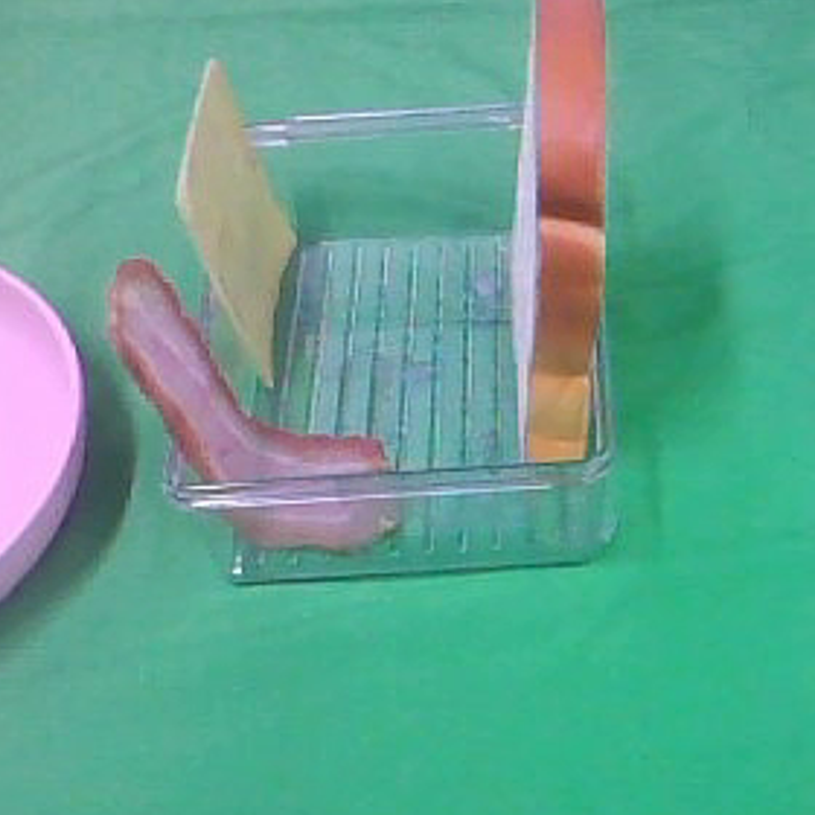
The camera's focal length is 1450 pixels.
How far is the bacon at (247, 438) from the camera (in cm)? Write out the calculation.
Real size ~ 9.9 cm
Edge pixels: (108, 328), (375, 539)
Size in pixels = sqrt((375 - 108)**2 + (539 - 328)**2) = 340 px
Distance = focal length * real size / size in pixels = 1450 * 9.9 / 340 = 42.2 cm
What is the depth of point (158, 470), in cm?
49.7
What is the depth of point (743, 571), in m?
0.456
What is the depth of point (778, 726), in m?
0.420
